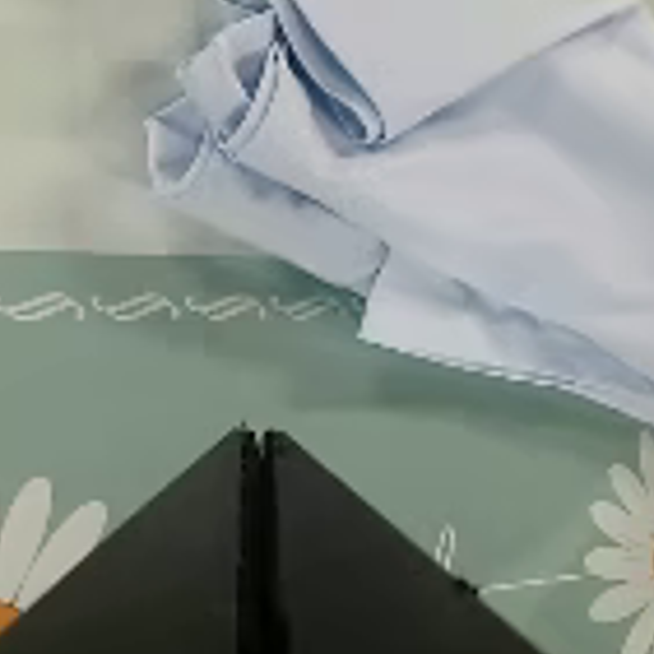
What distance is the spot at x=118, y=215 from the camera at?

383 mm

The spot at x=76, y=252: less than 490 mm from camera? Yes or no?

yes

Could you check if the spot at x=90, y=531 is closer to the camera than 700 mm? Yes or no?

yes

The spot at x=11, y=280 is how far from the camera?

363 mm

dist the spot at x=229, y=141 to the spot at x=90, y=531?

137 mm

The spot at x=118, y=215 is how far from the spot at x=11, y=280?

44 mm

